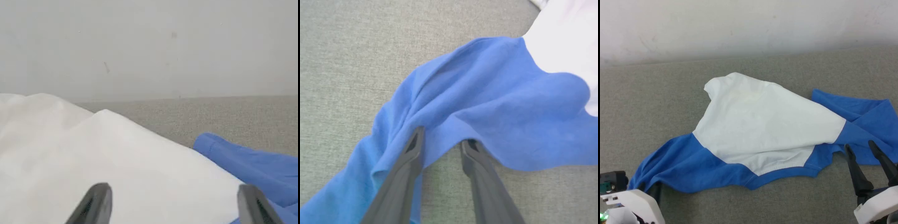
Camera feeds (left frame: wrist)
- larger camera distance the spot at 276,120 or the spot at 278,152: The spot at 276,120.
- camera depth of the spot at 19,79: 65.6 centimetres.
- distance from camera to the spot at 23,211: 25.6 centimetres.
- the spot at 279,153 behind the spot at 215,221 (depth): 10.3 centimetres.
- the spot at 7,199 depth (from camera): 26.8 centimetres.
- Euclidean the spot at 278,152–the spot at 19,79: 51.2 centimetres.
